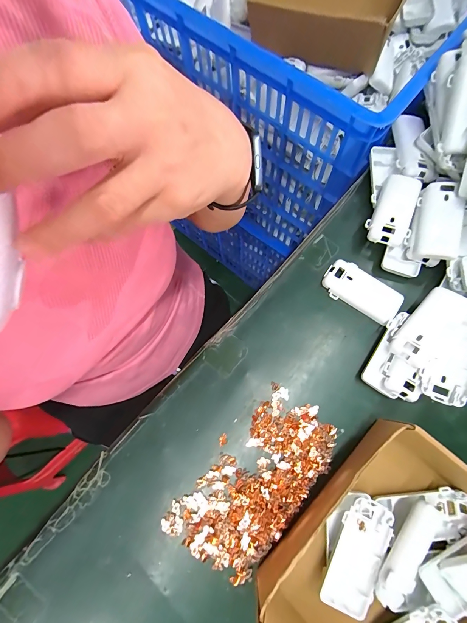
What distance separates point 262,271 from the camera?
0.964 m

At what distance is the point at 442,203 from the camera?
336mm

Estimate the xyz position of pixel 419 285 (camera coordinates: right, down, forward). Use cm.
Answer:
(23.9, -3.2, 36.6)

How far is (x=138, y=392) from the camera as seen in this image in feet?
1.427

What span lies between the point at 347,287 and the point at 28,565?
1.486ft

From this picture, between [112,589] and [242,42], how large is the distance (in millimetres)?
644

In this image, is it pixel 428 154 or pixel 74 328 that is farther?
pixel 428 154

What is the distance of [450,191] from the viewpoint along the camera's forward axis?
326 mm

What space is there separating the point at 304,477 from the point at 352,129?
1.370 ft

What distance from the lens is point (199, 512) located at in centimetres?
29.4

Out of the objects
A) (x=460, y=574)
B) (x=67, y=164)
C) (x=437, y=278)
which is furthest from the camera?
(x=437, y=278)

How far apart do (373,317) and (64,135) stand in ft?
1.087

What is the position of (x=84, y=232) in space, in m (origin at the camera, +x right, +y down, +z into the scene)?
(-0.070, -0.037, 0.143)

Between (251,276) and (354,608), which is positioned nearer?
(354,608)

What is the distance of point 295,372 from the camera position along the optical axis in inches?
13.15

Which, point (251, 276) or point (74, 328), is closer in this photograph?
point (74, 328)

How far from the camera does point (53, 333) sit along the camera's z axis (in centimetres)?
24.7

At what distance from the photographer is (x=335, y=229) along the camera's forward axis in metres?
0.396

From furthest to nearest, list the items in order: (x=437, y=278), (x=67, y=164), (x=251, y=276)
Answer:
(x=251, y=276), (x=437, y=278), (x=67, y=164)

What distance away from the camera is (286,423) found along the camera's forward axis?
314 mm

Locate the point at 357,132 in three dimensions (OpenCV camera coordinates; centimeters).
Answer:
(15.7, -22.3, 37.1)

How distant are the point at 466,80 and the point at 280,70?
0.210 meters

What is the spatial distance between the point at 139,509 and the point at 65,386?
0.496 feet
